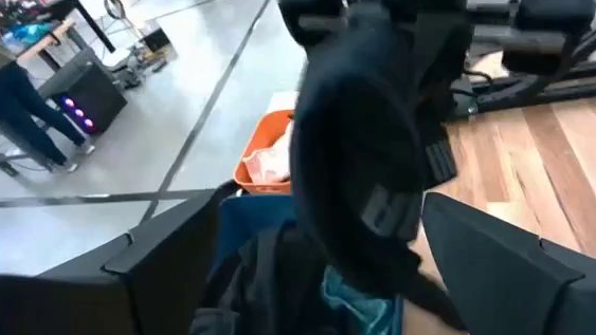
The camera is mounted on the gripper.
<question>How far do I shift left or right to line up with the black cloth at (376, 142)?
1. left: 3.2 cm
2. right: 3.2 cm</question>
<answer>2</answer>
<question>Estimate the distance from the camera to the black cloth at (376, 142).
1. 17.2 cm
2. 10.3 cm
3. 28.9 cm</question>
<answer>1</answer>
